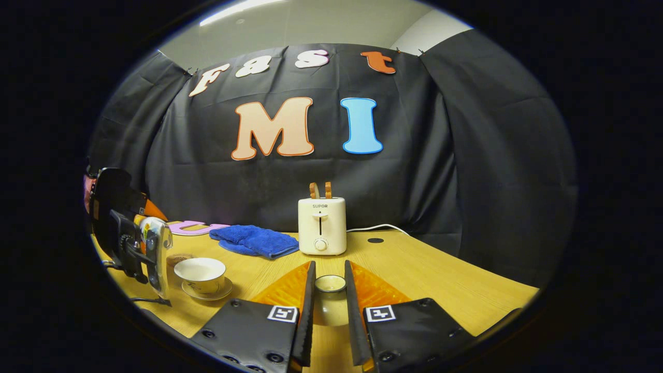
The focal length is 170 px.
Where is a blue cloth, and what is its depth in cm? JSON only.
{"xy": [247, 240], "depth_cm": 47.1}
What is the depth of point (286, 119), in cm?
66.5
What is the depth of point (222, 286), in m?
0.191
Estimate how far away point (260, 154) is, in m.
0.688
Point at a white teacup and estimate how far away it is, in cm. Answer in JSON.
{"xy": [201, 271], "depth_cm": 18.1}
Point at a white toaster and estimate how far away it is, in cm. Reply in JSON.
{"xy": [321, 211], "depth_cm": 42.6}
